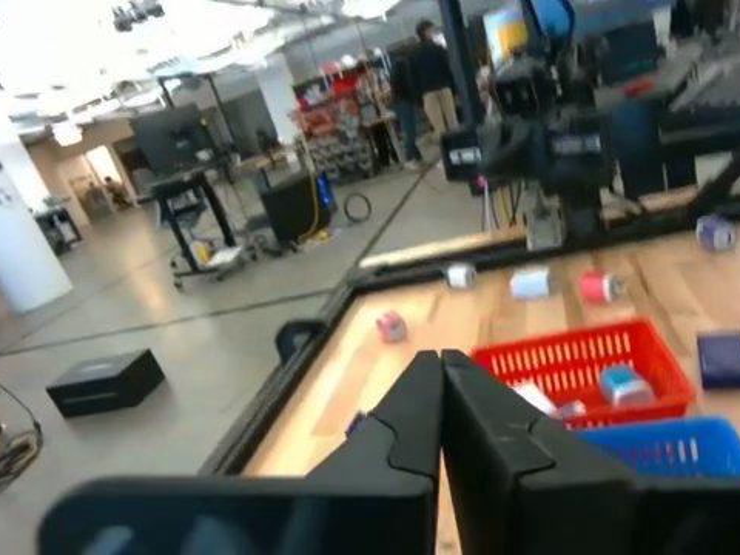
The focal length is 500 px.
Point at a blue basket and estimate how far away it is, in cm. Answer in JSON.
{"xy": [683, 446], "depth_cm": 30.5}
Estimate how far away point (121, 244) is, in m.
5.688
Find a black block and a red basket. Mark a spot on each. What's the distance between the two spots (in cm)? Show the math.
Black block: pixel (107, 384), depth ≈ 262.9 cm
Red basket: pixel (560, 361), depth ≈ 44.0 cm
Difference across the image ≈ 173.7 cm
Depth difference = 262.9 − 44.0 = 218.9 cm
Straight-line distance = √(difference across the image² + depth difference²) = √(173.7² + 218.9²) = 279.4 cm
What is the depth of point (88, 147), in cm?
517.6
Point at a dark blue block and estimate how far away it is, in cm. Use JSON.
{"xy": [723, 363], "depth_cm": 39.8}
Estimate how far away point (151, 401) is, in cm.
259.9
